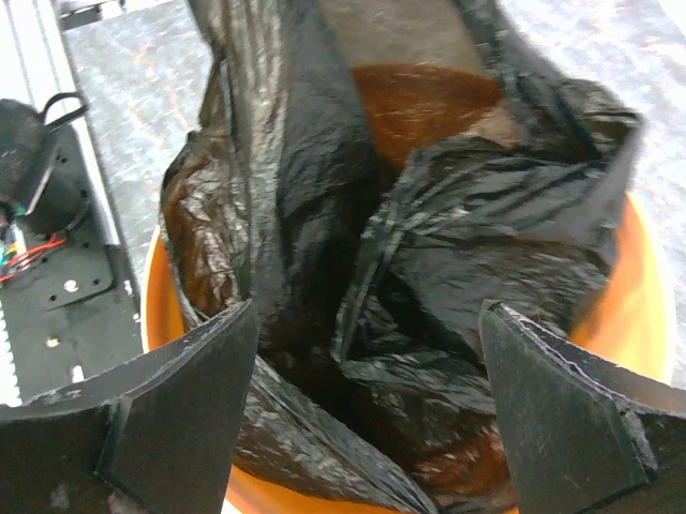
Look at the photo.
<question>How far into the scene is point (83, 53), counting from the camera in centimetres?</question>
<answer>55 centimetres</answer>
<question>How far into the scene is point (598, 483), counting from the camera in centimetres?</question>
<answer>7 centimetres</answer>
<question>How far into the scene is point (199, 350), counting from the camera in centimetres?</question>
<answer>10 centimetres</answer>
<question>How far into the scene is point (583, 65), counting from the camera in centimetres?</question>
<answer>53 centimetres</answer>
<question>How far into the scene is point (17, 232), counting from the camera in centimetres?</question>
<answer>47 centimetres</answer>
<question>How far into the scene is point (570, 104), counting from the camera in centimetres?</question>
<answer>20 centimetres</answer>
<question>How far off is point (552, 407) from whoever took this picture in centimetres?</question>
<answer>9 centimetres</answer>
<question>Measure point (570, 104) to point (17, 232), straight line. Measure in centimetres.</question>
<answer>50 centimetres</answer>
